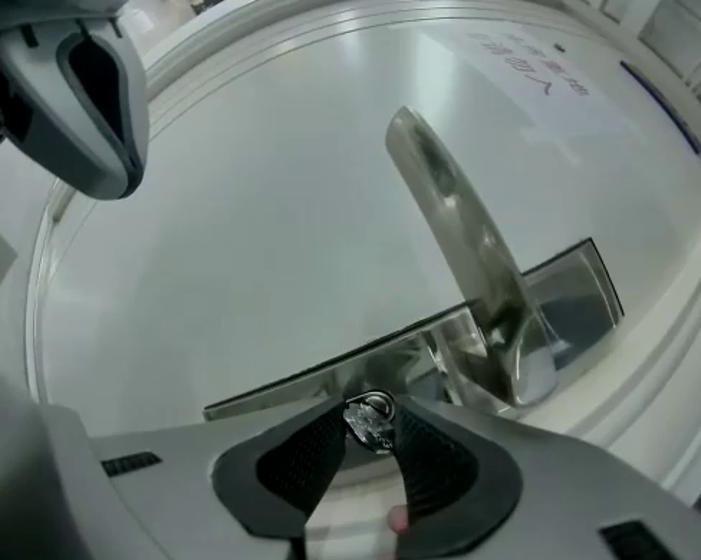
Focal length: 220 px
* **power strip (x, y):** not in frame
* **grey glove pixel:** not in view
